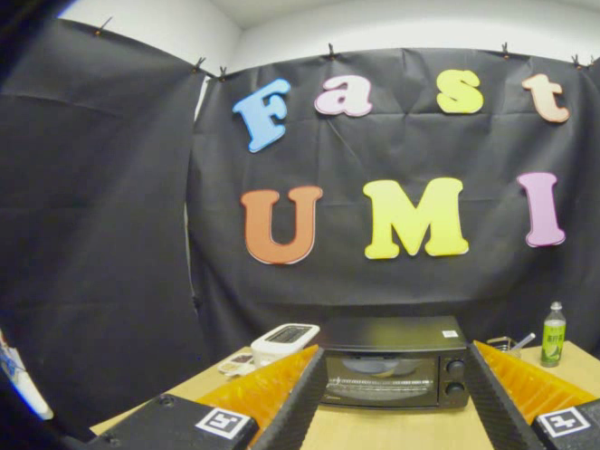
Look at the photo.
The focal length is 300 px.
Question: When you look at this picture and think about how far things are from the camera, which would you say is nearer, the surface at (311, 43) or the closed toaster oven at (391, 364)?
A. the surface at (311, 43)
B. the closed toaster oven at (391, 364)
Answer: B

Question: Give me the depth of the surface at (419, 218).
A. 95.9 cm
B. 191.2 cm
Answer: A

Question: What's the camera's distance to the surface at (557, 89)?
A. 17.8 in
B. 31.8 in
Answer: B

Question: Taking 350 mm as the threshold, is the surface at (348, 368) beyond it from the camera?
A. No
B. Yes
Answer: B

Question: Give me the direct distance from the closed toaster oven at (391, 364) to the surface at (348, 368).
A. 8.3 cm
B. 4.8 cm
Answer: A

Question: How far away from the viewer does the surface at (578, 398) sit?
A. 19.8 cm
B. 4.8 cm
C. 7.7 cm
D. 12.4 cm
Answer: B

